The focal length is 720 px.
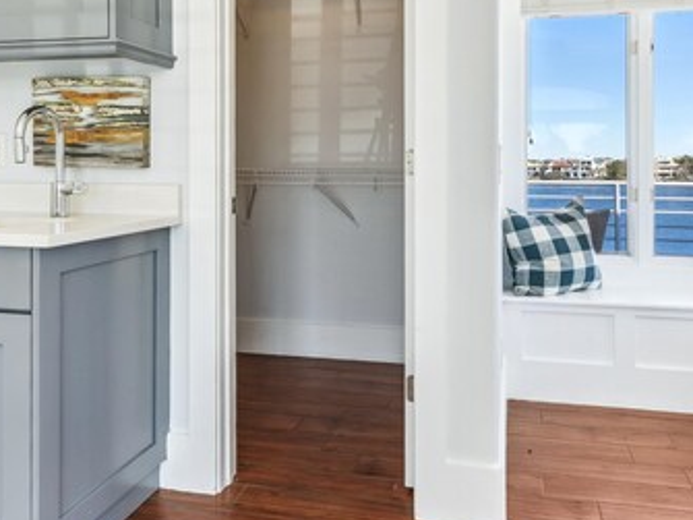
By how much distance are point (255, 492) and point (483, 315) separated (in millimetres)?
940

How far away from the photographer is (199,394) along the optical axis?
2351 millimetres

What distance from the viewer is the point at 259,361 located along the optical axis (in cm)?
394

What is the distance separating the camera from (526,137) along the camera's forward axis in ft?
12.0

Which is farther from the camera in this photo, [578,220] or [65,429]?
[578,220]

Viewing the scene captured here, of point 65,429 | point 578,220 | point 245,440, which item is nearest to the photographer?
point 65,429

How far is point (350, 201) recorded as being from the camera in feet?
12.7

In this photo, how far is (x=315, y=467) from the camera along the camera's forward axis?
2.58 metres

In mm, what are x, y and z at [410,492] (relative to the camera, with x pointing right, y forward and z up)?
(203, 2374, -732)

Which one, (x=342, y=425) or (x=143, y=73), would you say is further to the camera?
(x=342, y=425)

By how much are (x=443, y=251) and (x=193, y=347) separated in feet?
2.84

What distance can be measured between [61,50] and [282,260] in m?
2.13

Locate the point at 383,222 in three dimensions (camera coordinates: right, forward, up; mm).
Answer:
(198, 3856, 205)

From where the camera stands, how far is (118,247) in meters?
2.06

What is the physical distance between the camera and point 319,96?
3817 mm

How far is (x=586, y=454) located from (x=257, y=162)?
2226 mm

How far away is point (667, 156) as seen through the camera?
3.57 m

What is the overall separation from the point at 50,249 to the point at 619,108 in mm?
2890

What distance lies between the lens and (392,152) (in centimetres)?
375

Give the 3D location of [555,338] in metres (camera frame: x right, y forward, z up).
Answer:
(0.93, 3.25, -0.34)

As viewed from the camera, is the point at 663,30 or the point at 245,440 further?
the point at 663,30

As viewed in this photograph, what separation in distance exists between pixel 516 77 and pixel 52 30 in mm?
2356

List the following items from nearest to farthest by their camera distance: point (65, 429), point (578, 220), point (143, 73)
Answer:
point (65, 429)
point (143, 73)
point (578, 220)
